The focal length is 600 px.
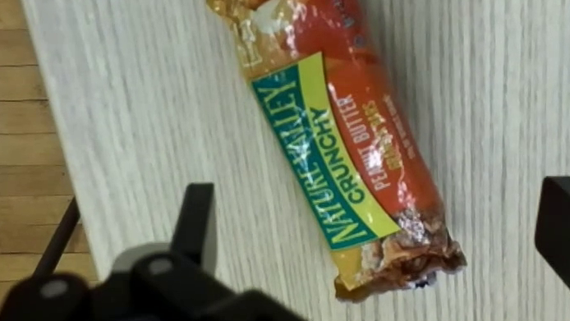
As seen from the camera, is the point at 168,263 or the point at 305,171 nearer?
the point at 168,263

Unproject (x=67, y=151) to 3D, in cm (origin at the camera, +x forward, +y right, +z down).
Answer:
(22.4, -8.2, -0.3)

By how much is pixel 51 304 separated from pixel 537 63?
0.565 feet

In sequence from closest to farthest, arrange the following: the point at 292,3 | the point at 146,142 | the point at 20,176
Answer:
the point at 292,3 → the point at 146,142 → the point at 20,176

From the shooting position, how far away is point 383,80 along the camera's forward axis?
0.186 meters

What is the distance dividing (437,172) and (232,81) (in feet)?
0.267

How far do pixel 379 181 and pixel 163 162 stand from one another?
0.081 meters

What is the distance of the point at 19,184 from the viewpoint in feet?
3.800

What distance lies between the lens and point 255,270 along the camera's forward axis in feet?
0.785

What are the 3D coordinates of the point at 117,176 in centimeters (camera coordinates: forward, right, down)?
(22.6, -6.4, 0.6)

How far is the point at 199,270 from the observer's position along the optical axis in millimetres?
116

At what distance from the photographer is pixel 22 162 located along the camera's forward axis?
114.0 cm

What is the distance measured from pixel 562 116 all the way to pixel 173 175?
0.460 feet

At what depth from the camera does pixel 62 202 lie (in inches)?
45.99

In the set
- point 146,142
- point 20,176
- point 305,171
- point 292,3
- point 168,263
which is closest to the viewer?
point 168,263

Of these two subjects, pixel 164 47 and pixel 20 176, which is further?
pixel 20 176

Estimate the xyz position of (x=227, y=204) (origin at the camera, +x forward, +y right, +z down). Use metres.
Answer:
(0.229, -0.022, 0.017)

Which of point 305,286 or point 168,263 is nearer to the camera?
point 168,263

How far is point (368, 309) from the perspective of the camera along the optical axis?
0.802 feet

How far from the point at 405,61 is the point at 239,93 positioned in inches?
2.30

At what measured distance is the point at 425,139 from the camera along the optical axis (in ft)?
0.712

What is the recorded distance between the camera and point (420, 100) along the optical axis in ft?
0.695

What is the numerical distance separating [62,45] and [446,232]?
14.8cm
